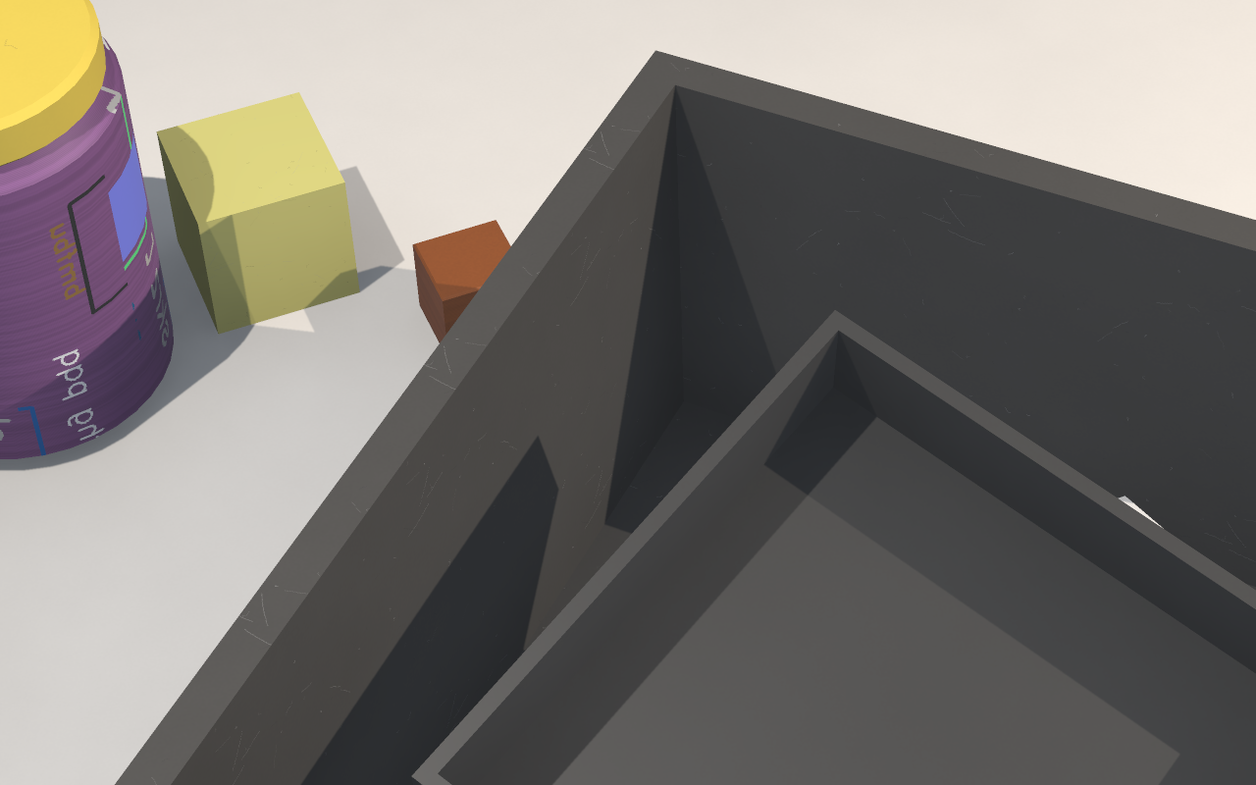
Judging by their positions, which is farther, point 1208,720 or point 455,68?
point 455,68

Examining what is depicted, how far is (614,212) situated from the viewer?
2.449 feet

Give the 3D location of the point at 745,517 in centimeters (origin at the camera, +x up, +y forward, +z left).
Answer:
(-3.0, 70.6, -2.8)

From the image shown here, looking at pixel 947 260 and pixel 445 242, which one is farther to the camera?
pixel 445 242

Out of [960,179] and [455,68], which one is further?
[455,68]

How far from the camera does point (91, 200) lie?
2.578 ft

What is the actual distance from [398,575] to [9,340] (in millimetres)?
169

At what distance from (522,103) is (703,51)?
6.3 centimetres

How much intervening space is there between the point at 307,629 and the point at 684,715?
0.09 metres

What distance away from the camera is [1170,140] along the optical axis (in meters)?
0.92

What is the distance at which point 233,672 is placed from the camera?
0.63m

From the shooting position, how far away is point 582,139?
3.045 feet

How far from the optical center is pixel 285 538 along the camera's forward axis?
0.82 meters

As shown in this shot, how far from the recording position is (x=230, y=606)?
2.621 ft

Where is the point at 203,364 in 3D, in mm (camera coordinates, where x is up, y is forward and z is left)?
(8, 864, 124)

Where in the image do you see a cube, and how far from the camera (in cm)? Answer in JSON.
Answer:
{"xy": [259, 212], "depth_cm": 84.7}

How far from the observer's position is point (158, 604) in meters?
0.80

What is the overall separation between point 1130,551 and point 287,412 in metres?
0.27
